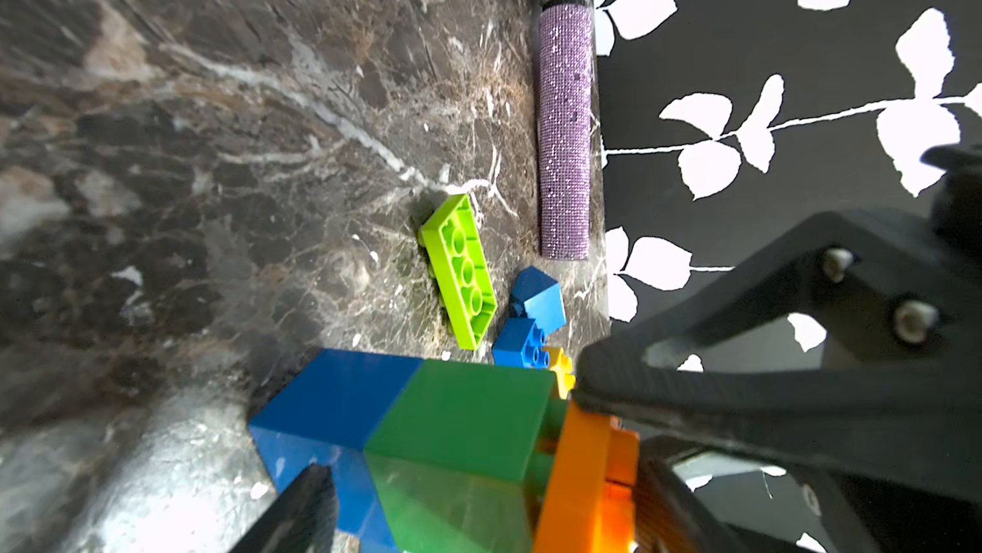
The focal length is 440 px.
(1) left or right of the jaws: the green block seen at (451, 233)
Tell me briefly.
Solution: Relative to the gripper, the green block seen at (451, 233) is on the left.
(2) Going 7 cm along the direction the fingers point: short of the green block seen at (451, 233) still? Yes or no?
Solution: Yes.
